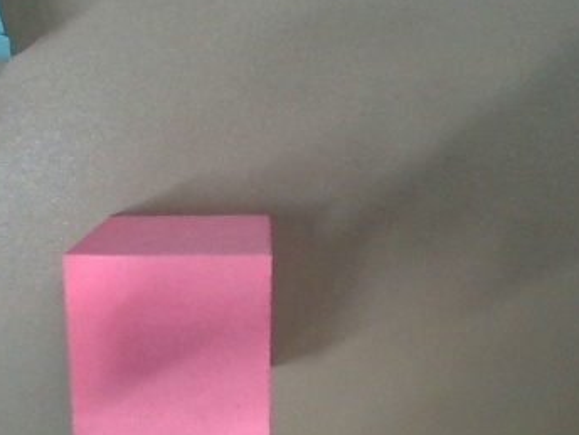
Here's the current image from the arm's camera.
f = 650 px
Camera distance of the pink block near <169, 327> (mm)? Reply in plain English.
184 millimetres, roughly.
In this image, which is closer: the spot at <155, 366> or the spot at <394, 356>? Reply in plain English.
Pretty sure it's the spot at <155, 366>.
Can you tell how far the spot at <428, 356> is from the camera (mm)? Reply in plain English.
I'd estimate 253 millimetres.
Quick one: depth of the spot at <448, 292> (mm)? Reply in plain English.
248 millimetres from the camera.
From the spot at <66, 88>, how far is the pink block near <169, 327> (mm)? Reply in plain English.
It's about 99 millimetres.
